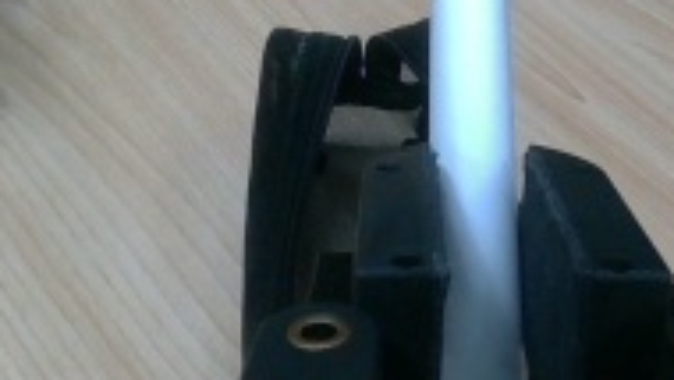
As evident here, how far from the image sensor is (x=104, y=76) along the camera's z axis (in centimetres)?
31.3

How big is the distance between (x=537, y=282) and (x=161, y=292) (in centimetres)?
18.8

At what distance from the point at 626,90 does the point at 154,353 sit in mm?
216

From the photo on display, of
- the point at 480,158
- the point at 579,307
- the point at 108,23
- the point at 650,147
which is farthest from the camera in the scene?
the point at 108,23

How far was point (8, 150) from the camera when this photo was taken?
28.9cm

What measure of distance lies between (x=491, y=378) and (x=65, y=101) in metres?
0.251

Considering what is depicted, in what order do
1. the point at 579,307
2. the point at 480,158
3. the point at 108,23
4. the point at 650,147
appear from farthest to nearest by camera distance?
the point at 108,23, the point at 650,147, the point at 480,158, the point at 579,307

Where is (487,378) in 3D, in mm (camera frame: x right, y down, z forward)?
(19, 23, 94)

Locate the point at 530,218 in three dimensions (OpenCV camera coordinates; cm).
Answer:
(2.5, 0.4, 9.6)

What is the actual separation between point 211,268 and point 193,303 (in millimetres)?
14

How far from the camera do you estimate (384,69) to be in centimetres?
26.2

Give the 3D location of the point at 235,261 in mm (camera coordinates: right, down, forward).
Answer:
(-34, 24, 266)

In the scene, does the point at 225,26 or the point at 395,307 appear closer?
the point at 395,307

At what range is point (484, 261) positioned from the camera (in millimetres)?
98

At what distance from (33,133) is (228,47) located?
0.272ft

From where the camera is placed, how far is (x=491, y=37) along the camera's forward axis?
11.8 cm

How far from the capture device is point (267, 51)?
24.2 cm

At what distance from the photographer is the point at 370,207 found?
0.090 m

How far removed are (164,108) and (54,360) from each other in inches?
4.14

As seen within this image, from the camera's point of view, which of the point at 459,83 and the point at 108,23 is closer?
the point at 459,83

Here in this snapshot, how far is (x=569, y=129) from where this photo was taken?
0.305 m

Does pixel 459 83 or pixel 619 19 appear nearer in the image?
pixel 459 83

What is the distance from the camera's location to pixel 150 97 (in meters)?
0.307
